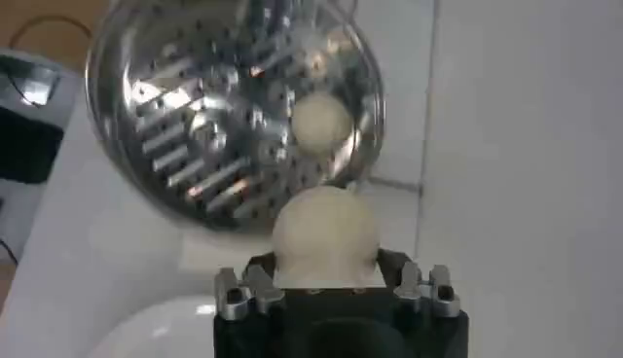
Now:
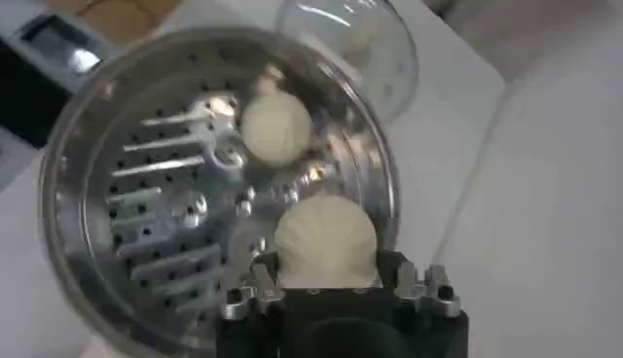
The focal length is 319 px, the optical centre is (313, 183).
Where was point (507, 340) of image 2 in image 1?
[500, 154]
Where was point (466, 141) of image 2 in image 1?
[418, 23]
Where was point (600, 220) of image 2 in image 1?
[542, 28]
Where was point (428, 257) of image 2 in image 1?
[420, 132]
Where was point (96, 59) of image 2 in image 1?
[48, 87]
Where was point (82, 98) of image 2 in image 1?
[94, 57]
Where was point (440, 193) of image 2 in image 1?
[411, 75]
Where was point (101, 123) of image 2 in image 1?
[113, 82]
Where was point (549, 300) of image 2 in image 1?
[521, 108]
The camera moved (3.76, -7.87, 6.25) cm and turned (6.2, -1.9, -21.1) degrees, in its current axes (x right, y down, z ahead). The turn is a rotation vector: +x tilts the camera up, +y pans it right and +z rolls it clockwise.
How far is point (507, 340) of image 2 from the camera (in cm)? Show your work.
Match in image 1: (500, 154)
Lens distortion: small
Without the rotation = (500, 154) rotated by (-6.2, 1.9, 21.1) degrees = (507, 261)
Disparity in y = 261 - 340 = -79 px
Pixels from centre = 261 - 183 = 78 px
Depth = (focal length * move down - pixels from centre * move ahead) / disparity = (319 * (-7.87) - 78 * 6.25) / (-79) = (-2510.53 - 487.5) / (-79) = -2998.03 / (-79) = 37.9 cm
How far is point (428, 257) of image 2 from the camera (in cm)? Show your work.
Match in image 1: (420, 132)
Lens distortion: small
Without the rotation = (420, 132) rotated by (-6.2, 1.9, 21.1) degrees = (436, 210)
Disparity in y = 210 - 257 = -47 px
Pixels from centre = 210 - 183 = 27 px
Depth = (focal length * move down - pixels from centre * move ahead) / disparity = (319 * (-7.87) - 27 * 6.25) / (-47) = (-2510.53 - 168.75) / (-47) = -2679.28 / (-47) = 57.0 cm
